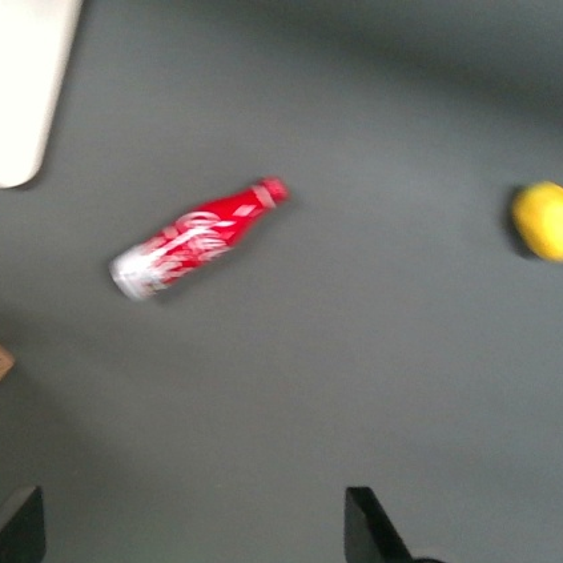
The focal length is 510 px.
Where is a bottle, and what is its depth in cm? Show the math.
Pixel: (206, 232)
Edge pixels: (188, 214), (215, 258)
Span in pixels = √((215 − 188)² + (258 − 214)²) = 52 px
True span ≈ 5.3 cm
Depth = focal length × true span / span in pixels = 510 × 5.3 / 52 = 52.0 cm
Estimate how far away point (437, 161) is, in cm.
52.2
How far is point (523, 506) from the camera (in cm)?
62.9
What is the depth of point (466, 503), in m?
0.631
